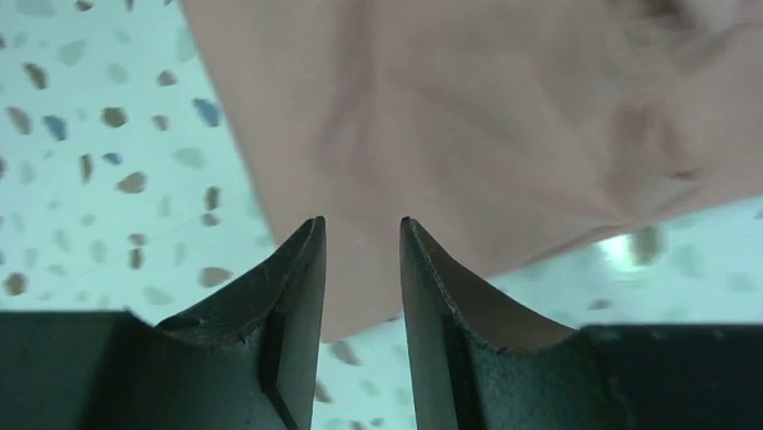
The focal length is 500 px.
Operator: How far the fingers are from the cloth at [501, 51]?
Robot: About 4.9 in
